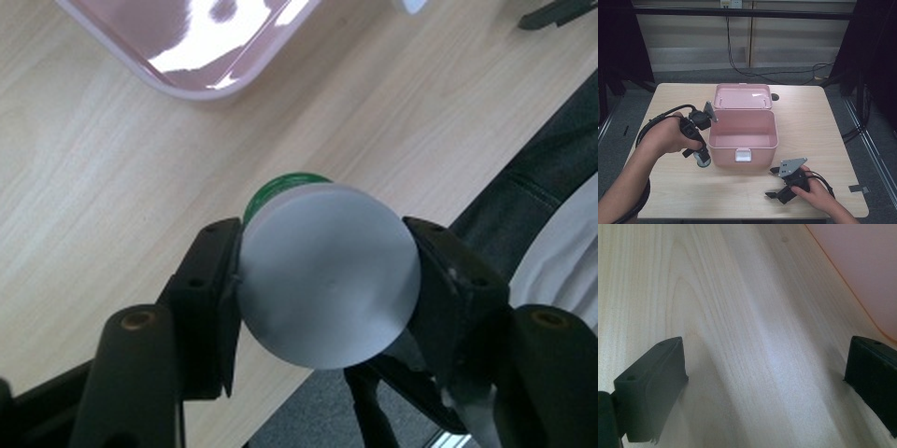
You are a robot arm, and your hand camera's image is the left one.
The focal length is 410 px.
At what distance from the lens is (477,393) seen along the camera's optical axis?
0.254ft

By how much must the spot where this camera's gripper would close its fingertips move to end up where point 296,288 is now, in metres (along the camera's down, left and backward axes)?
(0.006, 0.006, 0.029)

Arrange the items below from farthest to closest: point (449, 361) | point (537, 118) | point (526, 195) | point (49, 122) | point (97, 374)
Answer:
point (526, 195)
point (537, 118)
point (49, 122)
point (449, 361)
point (97, 374)

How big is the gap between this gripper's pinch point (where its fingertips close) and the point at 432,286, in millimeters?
38

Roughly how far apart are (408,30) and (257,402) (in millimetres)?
277

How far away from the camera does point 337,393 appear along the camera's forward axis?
3.904 ft

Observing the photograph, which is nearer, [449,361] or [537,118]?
[449,361]

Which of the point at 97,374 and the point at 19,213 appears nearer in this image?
the point at 97,374

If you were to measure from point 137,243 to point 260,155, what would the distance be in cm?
9.6

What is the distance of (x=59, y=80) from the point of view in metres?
0.22

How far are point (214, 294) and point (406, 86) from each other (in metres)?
0.24

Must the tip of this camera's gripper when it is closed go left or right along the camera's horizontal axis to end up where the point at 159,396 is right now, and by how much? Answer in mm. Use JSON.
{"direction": "left", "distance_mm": 23}

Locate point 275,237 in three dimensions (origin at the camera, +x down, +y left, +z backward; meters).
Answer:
(0.003, 0.005, -0.083)

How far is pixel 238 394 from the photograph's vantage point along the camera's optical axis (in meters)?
0.29

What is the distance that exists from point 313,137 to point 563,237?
0.843ft

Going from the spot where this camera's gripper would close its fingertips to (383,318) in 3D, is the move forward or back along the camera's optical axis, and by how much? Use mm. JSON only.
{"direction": "back", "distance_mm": 26}

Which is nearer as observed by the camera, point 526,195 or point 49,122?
point 49,122

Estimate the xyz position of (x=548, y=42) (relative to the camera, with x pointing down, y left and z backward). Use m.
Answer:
(-0.124, -0.169, -0.281)

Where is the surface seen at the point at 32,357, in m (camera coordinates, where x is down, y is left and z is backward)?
(0.087, 0.174, -0.255)

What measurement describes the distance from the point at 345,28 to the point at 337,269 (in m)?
0.21

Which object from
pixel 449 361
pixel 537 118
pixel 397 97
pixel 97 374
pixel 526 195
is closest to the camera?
pixel 97 374

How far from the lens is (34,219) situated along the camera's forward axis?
0.778ft

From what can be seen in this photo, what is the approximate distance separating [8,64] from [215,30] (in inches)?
4.60

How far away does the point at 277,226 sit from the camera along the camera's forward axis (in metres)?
0.08

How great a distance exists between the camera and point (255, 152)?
0.26 m

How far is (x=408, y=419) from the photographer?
1.19 meters

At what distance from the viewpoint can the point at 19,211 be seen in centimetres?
23.5
